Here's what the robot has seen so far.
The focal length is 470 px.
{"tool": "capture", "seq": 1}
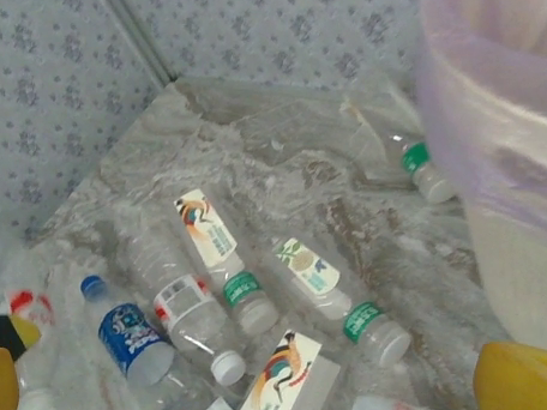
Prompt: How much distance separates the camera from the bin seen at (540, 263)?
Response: Approx. 10.4 in

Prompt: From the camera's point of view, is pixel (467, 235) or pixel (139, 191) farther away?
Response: Pixel (139, 191)

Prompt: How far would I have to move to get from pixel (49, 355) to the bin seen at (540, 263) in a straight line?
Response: Approx. 21.9 in

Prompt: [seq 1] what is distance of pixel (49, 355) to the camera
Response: Approx. 22.9 in

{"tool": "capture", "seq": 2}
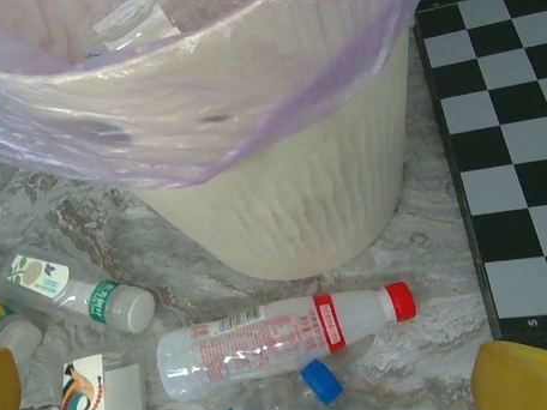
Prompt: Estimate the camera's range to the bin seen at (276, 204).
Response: Approx. 11.7 in

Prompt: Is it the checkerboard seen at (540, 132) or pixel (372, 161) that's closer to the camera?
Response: Pixel (372, 161)

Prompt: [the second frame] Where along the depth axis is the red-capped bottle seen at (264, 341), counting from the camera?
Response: Approx. 14.1 in

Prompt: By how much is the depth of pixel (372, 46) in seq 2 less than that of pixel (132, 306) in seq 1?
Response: 12.8 in

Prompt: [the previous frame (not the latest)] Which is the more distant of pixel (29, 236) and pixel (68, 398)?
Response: Pixel (29, 236)

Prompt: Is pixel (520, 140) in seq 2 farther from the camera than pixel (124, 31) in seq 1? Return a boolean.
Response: False

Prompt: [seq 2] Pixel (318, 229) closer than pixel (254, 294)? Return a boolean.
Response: True

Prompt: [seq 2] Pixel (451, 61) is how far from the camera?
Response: Approx. 17.6 in

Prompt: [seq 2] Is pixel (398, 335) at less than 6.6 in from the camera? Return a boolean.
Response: False

